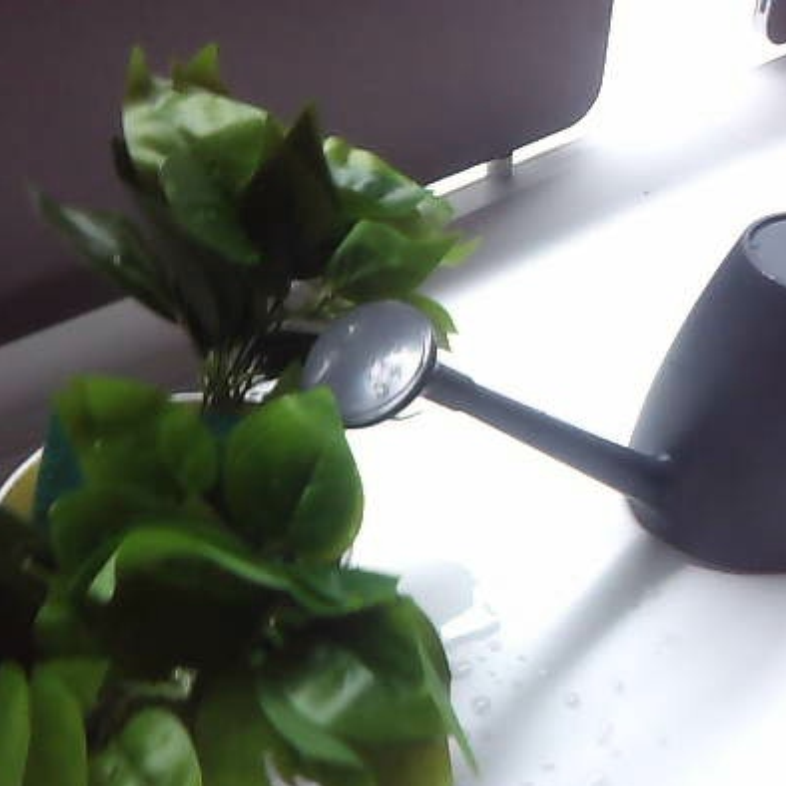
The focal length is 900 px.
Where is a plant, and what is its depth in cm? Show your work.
Position in the image: (276, 224)
Edge pixels: (191, 338), (329, 138)
Size in the image = √((329 - 191)² + (338 - 138)²) = 243 px
Actual size ≈ 10.5 cm
Depth = focal length · actual size / size in the image = 900 · 10.5 / 243 = 38.9 cm
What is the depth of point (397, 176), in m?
0.416
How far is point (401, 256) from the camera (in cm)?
37.4
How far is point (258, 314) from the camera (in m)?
0.396
